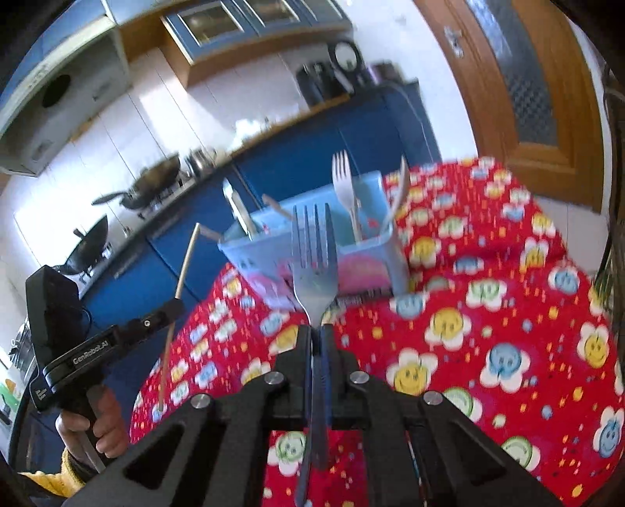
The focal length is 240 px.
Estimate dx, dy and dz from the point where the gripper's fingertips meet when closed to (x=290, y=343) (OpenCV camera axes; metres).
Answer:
(-0.026, 0.040, 0.116)

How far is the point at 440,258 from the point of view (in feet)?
0.787

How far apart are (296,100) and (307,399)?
159.7 centimetres

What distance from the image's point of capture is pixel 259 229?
0.994 feet

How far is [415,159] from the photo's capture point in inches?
47.00

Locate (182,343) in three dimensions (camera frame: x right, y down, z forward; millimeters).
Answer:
(-223, 124, 352)

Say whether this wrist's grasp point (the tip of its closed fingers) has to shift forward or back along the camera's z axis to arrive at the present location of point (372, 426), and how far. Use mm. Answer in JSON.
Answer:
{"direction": "back", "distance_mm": 72}

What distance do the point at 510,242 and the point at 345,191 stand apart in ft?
0.626

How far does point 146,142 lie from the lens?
2.871 feet

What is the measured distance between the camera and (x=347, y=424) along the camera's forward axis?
6.7 cm

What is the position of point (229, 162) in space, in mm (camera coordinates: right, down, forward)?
(-282, -364, 710)

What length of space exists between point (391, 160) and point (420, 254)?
1042mm

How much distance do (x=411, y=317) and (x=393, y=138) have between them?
1.181 m

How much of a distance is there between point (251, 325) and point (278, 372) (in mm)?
234

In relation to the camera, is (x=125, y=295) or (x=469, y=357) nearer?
(x=469, y=357)

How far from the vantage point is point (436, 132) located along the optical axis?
1209mm

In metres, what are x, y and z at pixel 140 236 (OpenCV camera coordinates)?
(-0.555, -0.112, 0.616)

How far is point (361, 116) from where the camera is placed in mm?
925

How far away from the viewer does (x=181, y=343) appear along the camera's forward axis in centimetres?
35.5

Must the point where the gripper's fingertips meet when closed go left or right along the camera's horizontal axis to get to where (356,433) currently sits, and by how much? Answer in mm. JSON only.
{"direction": "right", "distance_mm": 30}

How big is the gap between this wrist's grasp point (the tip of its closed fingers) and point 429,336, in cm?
10.5

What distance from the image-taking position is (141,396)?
0.286 m

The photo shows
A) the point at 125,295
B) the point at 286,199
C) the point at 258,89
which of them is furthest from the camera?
the point at 258,89

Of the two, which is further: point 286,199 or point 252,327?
point 286,199

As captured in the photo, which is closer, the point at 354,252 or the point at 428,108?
the point at 354,252

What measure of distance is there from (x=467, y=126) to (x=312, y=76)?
0.935 m

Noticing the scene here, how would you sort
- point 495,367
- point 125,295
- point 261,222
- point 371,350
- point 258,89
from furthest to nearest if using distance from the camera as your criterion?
1. point 258,89
2. point 125,295
3. point 261,222
4. point 371,350
5. point 495,367
